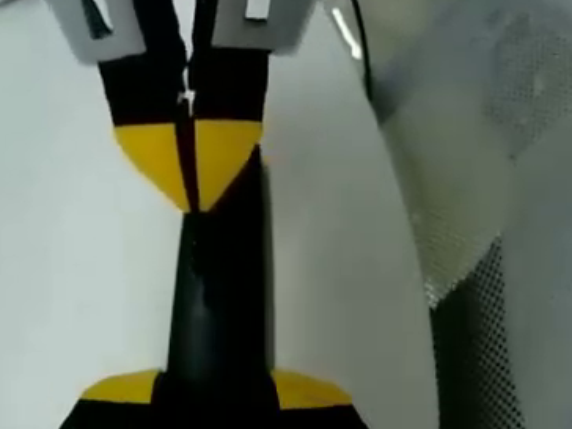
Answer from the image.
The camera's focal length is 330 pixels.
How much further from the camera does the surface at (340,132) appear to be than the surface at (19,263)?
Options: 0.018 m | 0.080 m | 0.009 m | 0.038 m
0.080 m
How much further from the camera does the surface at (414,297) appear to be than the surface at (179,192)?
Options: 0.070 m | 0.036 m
0.036 m
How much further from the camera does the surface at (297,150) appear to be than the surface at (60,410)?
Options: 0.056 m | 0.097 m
0.097 m
